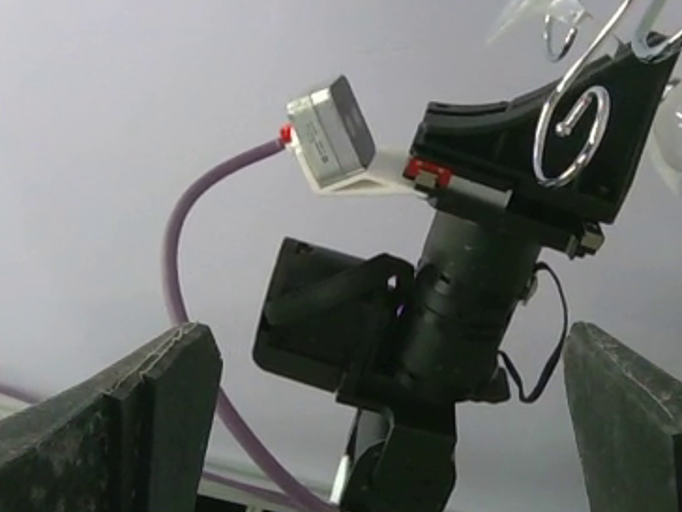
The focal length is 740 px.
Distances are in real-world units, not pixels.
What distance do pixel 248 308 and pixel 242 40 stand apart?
0.261 metres

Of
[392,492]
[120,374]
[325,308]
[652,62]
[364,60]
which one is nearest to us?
[120,374]

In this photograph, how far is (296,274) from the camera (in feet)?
1.237

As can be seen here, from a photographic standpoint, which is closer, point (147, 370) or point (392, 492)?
point (147, 370)

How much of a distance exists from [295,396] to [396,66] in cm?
36.1

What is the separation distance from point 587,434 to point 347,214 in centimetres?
57.3

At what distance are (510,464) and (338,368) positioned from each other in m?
0.478

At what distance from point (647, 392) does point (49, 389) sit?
0.809 m

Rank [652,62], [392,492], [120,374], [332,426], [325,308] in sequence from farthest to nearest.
[332,426] > [392,492] > [325,308] > [652,62] > [120,374]

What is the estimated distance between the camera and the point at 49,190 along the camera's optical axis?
0.720m

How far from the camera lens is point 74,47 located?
660mm

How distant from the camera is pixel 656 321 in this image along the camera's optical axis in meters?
0.703

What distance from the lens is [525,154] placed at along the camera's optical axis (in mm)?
325

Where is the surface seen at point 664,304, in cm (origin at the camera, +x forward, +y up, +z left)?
(69.5, -4.8, -31.8)

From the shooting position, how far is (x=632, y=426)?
9.7cm

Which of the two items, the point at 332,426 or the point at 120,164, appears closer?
the point at 120,164

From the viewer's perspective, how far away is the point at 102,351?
0.788 meters

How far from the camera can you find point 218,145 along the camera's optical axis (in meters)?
0.680

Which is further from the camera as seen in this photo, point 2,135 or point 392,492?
point 2,135

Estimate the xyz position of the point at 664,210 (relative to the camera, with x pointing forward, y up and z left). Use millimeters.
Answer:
(650, 41, -298)

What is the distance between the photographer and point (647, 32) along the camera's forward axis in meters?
0.317

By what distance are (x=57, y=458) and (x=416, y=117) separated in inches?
22.91

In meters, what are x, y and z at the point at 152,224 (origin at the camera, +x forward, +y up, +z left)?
(0.721, 0.030, 0.178)
